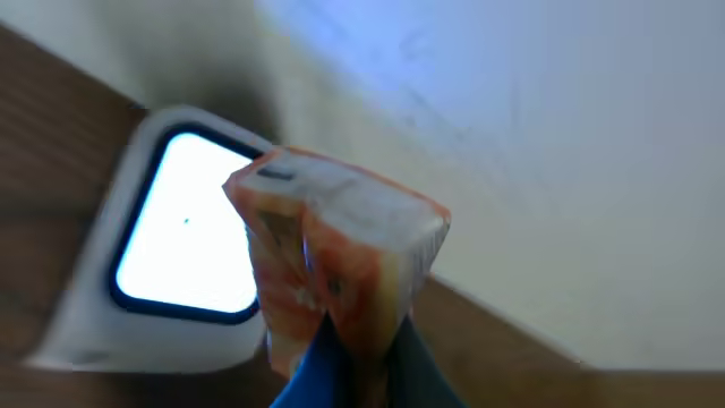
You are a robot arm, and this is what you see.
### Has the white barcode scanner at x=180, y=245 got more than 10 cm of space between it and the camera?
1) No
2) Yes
2)

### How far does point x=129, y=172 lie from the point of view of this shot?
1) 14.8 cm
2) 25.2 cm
1)

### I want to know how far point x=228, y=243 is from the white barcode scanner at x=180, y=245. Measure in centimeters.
2.0 cm

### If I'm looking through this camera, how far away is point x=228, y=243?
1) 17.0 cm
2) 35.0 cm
1)

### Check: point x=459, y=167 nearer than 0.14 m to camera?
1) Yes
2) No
2)

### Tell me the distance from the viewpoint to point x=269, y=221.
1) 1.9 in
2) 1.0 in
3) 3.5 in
3)

